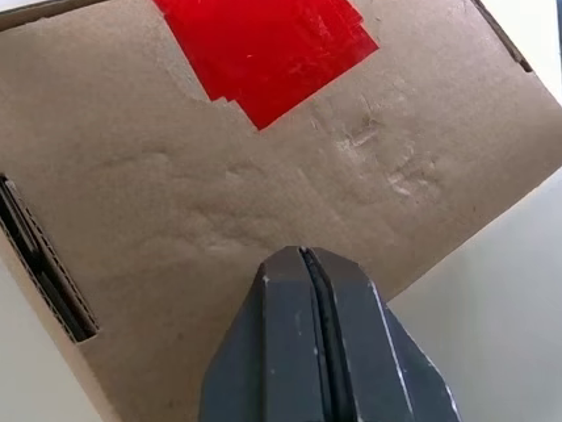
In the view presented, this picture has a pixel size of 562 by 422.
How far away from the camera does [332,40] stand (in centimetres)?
13.2

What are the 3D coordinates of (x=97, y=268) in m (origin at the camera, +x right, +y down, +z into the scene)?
(-0.033, 0.010, 0.091)

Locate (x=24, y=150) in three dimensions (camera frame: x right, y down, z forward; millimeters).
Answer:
(-48, -11, 95)

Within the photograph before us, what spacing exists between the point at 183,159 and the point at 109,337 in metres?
0.038

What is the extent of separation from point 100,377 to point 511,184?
10.7cm

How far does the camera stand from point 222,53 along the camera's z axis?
0.391 feet

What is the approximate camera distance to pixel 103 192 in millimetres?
97

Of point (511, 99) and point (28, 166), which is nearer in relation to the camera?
point (28, 166)

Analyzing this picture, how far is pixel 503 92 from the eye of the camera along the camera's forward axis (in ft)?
0.471

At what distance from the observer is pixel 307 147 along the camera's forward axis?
4.60 inches

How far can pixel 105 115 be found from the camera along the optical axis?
10.3cm

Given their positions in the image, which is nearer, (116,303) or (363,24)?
(116,303)

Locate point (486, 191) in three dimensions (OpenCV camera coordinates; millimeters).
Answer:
(51, -5, 130)

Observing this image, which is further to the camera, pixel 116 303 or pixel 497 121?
pixel 497 121

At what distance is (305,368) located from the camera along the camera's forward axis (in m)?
0.062

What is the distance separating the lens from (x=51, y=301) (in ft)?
0.286

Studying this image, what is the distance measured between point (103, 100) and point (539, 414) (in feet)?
0.535

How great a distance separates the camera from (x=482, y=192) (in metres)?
0.129

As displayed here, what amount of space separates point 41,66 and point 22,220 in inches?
1.29

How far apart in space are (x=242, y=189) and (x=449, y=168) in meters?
0.054

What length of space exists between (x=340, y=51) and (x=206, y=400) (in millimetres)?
97
